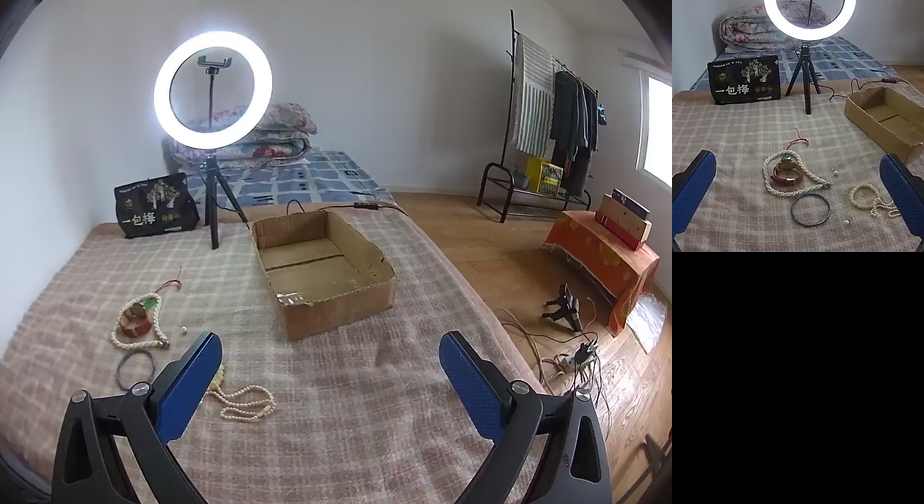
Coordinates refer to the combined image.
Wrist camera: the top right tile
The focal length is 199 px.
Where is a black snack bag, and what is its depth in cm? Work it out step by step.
Position in the image: (746, 84)
Edge pixels: (709, 84), (779, 76)
Span in pixels = sqrt((779 - 709)^2 + (84 - 76)^2) = 70 px
Physical span: about 23.5 cm
Depth = focal length * physical span / span in pixels = 199 * 23.5 / 70 = 66.8 cm
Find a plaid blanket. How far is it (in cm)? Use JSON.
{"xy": [737, 126], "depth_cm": 53.4}
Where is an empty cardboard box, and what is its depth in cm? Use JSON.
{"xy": [891, 116], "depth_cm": 55.2}
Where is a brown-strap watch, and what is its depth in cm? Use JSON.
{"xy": [787, 173], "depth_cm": 38.9}
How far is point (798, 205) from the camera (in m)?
0.321
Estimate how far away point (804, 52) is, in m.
0.588
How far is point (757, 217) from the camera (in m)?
0.296
